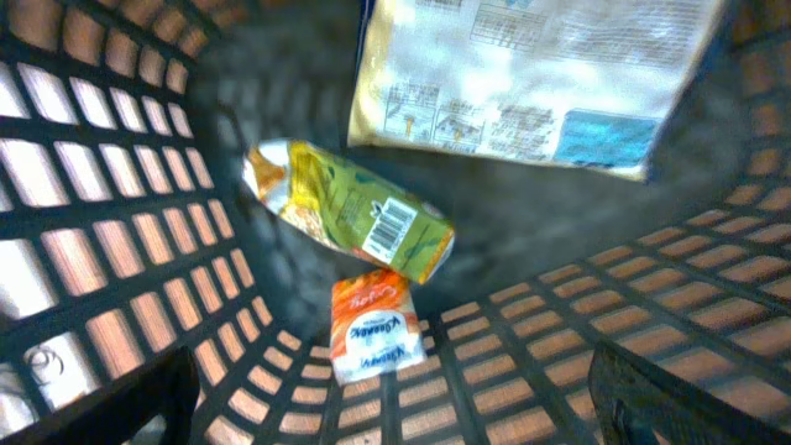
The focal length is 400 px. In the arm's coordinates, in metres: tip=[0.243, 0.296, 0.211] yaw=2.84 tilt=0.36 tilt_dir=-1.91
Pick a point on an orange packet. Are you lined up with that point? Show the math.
Orange packet: pixel (375, 338)
Going straight down, the gripper lands at: (391, 256)
Error right in the picture ≈ -0.009 m
Error up in the picture ≈ -0.046 m
Picture right, in the arm's axes = (cos(yaw), sin(yaw)) = (cos(2.84), sin(2.84)) = (-0.955, 0.297)
Picture up, in the arm's axes = (-sin(yaw), cos(yaw)) = (-0.297, -0.955)
Move = error right × picture right + error up × picture up = -0.009 × (-0.955, 0.297) + (-0.046) × (-0.297, -0.955) = (0.022, 0.041) m
Goal = tip + move = (0.243, 0.296) + (0.022, 0.041) = (0.265, 0.337) m
Distance to move = √(0.022² + 0.041²) = 0.047 m
Lined up (within 0.02 m)? 0.047 ≥ 0.02, so no
